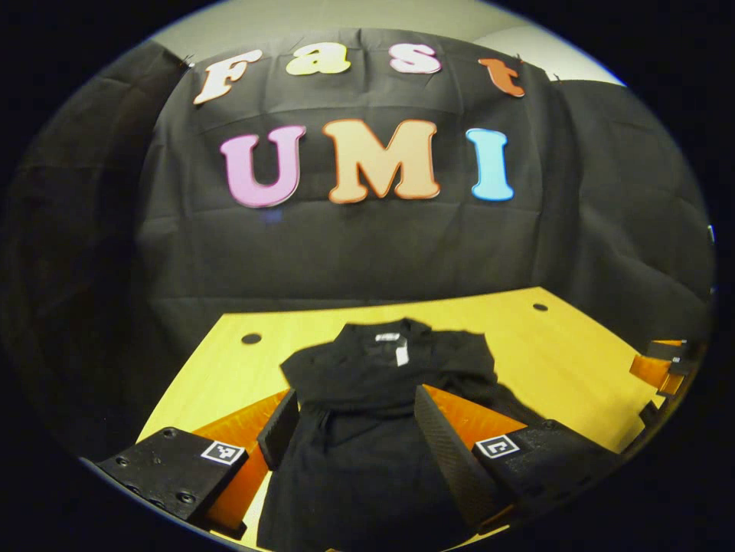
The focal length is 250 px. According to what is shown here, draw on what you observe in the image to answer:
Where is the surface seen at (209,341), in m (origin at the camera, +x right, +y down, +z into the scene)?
(-0.378, 0.180, 0.474)

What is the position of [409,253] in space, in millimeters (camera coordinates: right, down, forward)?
(135, -81, 758)

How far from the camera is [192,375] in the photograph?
0.353m

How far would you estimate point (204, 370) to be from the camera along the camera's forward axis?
0.374 meters

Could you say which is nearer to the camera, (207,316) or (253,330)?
(253,330)

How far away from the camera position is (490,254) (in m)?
0.723

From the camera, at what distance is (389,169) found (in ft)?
2.125

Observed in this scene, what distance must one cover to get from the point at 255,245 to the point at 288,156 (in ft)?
1.110

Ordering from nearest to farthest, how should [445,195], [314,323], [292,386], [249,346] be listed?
[292,386]
[249,346]
[314,323]
[445,195]

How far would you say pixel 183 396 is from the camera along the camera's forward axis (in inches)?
11.48

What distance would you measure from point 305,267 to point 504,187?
2.329ft

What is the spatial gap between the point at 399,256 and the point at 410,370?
1.521ft

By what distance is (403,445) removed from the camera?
9.44 inches

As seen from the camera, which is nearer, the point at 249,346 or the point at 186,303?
the point at 249,346

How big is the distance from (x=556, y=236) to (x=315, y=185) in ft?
2.651

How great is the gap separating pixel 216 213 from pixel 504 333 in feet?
3.061

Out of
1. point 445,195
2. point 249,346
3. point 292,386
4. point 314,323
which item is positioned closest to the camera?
point 292,386

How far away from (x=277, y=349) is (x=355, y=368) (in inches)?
7.59

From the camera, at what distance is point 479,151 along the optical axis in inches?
23.89

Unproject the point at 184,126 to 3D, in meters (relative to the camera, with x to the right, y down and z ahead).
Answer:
(-0.677, -0.653, 0.537)

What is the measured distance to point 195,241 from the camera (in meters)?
0.687

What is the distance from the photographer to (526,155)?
0.578 meters

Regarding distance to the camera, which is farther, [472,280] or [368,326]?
[472,280]
